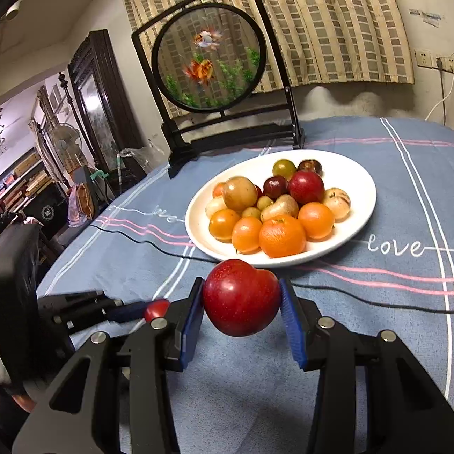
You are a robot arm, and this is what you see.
Can you see whether the black stand or the white plate is farther from the camera?
black stand
Guess how far the larger dark red plum is from the lens. (Unit: centimetres) No need to be exact. Number only.
10
Can you estimate how wide the larger dark red plum actually is, in centimetres? No need to be exact. Number only.
4
Next, the distance between the white plate @ (361, 195) and the black stand @ (208, 63). (Unit: centimetres) No need to be exact. Number only.
44
